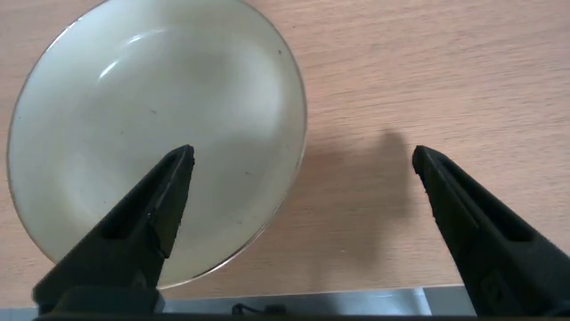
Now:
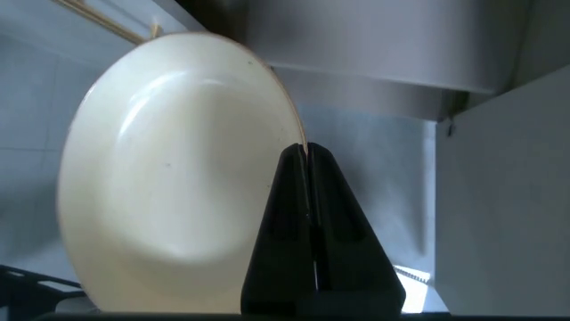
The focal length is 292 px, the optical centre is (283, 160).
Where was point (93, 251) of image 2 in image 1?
out of view
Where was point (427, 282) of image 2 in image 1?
out of view
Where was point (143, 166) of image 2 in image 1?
out of view
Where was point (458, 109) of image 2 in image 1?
hidden
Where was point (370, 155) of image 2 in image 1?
hidden
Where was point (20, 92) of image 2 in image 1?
out of view
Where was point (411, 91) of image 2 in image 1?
hidden
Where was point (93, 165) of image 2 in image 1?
out of view
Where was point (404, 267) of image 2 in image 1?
out of view
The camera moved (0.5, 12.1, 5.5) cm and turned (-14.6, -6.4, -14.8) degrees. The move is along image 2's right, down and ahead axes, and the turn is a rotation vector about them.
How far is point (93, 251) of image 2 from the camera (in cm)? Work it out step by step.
Same point in image 1: out of view, so can't triangulate
Estimated depth ≈ 18.3 cm
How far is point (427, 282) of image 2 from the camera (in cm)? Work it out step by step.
Same point in image 1: out of view, so can't triangulate
Estimated depth ≈ 84.6 cm
